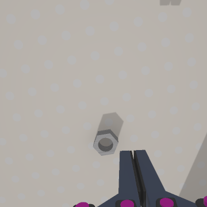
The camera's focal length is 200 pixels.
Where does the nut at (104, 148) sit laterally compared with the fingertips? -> 1.9 cm to the left
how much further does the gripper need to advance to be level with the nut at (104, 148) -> 6.0 cm
